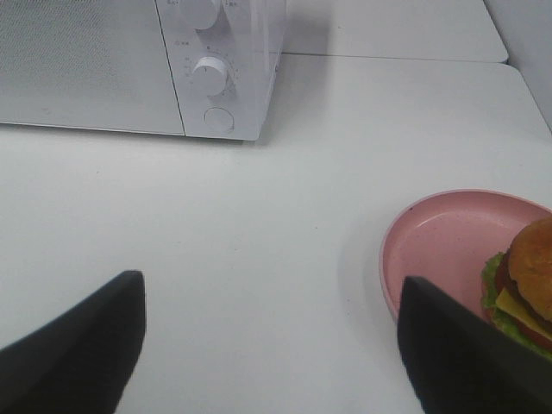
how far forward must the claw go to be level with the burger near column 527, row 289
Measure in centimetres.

~17 centimetres.

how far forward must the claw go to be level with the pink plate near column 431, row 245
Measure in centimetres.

~27 centimetres.

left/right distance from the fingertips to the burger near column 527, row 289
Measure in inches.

7 inches right.

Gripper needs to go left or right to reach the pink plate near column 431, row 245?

Right.

